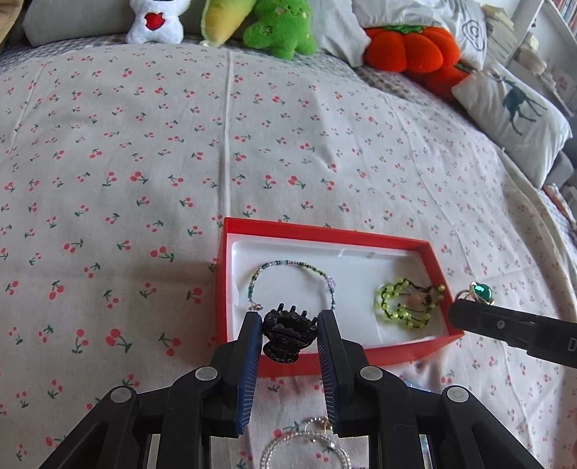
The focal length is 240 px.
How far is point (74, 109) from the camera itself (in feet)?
0.835

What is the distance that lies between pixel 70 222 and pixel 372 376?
248mm

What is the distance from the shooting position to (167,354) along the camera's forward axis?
16.1cm

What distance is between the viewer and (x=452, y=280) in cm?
28.7

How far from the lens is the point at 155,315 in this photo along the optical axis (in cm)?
17.4

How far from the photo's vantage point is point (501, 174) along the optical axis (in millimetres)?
489

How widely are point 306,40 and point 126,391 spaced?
0.651m

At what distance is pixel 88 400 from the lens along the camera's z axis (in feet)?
0.396

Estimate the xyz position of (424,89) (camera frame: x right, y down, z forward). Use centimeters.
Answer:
(41.3, -44.6, 70.9)

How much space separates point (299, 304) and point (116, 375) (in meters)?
0.132

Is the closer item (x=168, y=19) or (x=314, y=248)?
(x=314, y=248)

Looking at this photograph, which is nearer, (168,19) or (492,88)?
(168,19)

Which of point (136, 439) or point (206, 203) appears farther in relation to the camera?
point (206, 203)

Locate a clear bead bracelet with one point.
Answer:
(343, 456)

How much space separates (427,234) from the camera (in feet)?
1.041

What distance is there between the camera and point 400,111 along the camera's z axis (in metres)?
0.476

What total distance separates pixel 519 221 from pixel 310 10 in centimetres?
62.4

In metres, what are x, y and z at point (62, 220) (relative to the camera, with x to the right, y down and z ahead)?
(-0.197, -0.013, 0.187)
